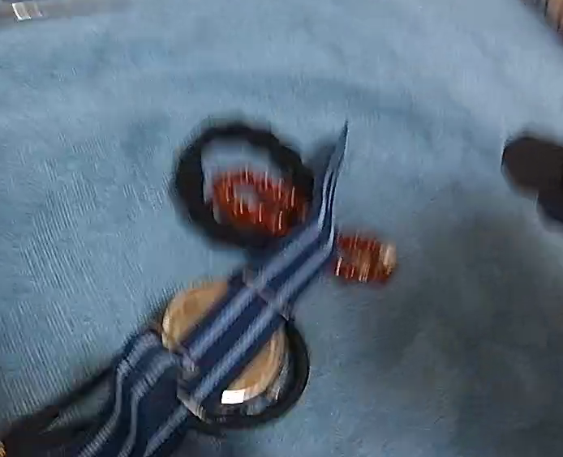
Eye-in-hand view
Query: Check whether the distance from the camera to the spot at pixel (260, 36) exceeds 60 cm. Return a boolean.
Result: false
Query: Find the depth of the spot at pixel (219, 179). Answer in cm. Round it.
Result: 19 cm
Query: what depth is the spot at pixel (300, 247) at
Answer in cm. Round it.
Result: 17 cm
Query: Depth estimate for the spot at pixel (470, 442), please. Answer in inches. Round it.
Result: 6 in
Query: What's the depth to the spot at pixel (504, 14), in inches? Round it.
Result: 16 in
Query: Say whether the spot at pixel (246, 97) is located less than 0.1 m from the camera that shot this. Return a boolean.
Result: false
